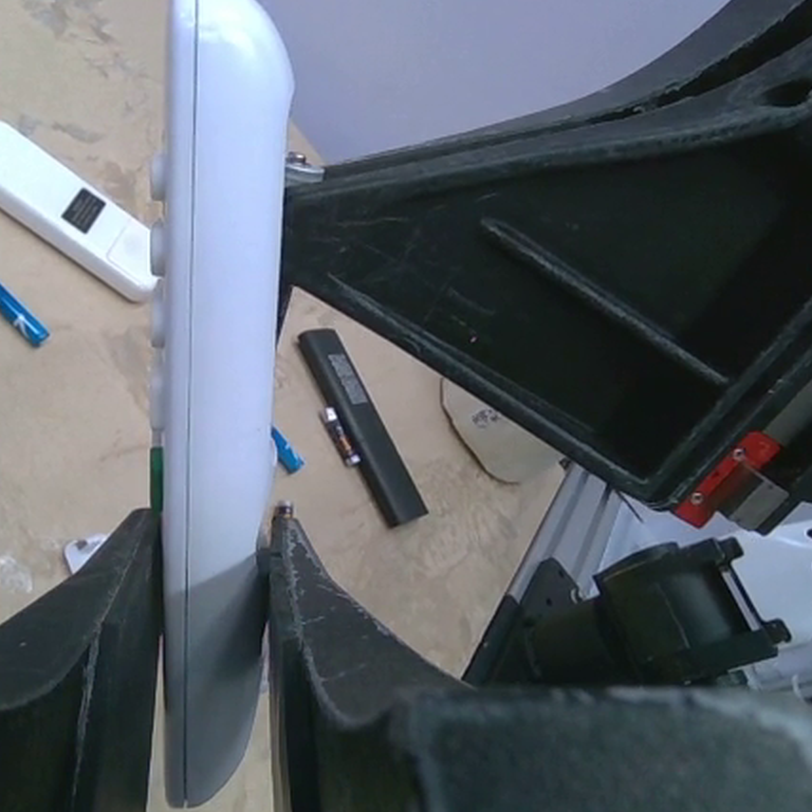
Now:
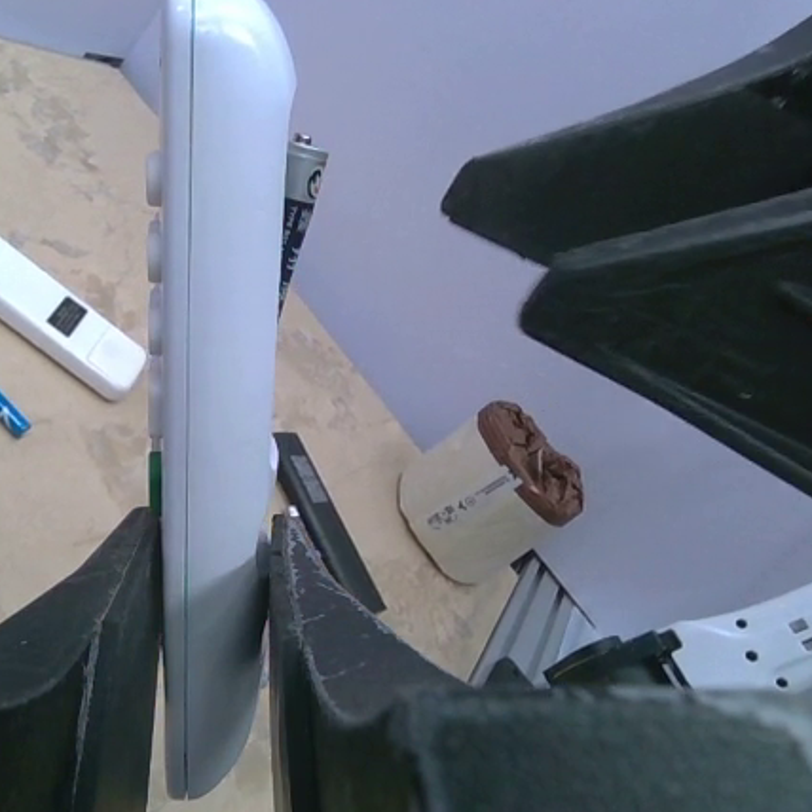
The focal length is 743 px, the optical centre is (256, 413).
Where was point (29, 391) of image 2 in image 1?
[46, 295]
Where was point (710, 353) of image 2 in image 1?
moved
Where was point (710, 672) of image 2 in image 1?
[774, 583]
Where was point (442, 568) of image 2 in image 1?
[487, 466]
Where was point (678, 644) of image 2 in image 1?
[739, 552]
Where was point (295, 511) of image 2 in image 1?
[331, 417]
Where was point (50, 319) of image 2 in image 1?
[65, 214]
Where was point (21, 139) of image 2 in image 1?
[26, 7]
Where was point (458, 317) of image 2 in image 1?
hidden
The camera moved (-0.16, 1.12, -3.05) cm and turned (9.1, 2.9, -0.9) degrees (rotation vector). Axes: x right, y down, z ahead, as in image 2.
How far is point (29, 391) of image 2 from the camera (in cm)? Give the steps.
Match in image 1: (46, 295)
Lens distortion: small
Without the rotation = (46, 295) rotated by (-9.1, -2.9, 0.9) degrees = (9, 410)
Parallax in x = 9 - 29 = -20 px
Pixels from centre = 9 - 256 = -247 px
Depth = (focal length · move right - pixels from centre · move ahead) / parallax = (743 · (-0.16) - (-247) · (-3.05)) / (-20) = (-118.88 - 753.35) / (-20) = -872.23 / (-20) = 43.6 cm
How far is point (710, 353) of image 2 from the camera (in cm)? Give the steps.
Match in image 1: it moved, so can't triangulate
Depth ≈ 11.6 cm
